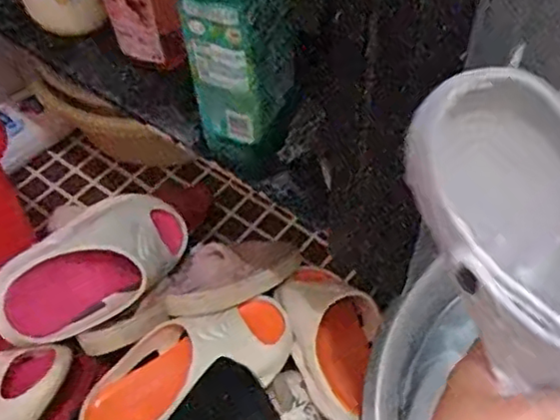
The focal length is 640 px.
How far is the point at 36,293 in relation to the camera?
2.468 ft

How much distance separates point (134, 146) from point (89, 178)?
0.106m

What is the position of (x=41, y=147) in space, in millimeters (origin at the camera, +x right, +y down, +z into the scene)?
(-384, -99, 1092)

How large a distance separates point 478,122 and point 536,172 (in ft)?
0.137

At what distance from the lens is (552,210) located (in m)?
0.326

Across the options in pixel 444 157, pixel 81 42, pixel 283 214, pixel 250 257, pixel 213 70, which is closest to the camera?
pixel 444 157

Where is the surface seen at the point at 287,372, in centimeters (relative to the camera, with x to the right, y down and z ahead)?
(1.0, 21.0, 81.2)

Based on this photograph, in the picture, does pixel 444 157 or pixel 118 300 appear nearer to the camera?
pixel 444 157

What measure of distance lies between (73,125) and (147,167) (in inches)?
5.03

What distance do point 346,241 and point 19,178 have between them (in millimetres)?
555

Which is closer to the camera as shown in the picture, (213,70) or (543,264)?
(543,264)

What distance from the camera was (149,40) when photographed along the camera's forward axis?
0.684m

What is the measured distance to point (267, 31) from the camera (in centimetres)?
52.6

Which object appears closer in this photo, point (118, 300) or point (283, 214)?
point (118, 300)

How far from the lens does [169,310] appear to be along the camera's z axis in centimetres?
77.2

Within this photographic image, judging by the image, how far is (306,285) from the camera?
34.86 inches

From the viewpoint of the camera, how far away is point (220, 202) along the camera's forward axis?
1.052m

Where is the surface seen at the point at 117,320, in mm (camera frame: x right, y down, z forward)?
(-193, 133, 775)

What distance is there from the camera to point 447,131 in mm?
309

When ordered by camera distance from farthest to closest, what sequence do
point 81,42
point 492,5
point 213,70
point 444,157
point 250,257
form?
point 250,257
point 81,42
point 492,5
point 213,70
point 444,157

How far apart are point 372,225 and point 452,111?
2.273ft

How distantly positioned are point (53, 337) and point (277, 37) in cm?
44.9

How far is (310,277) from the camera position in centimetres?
89.4
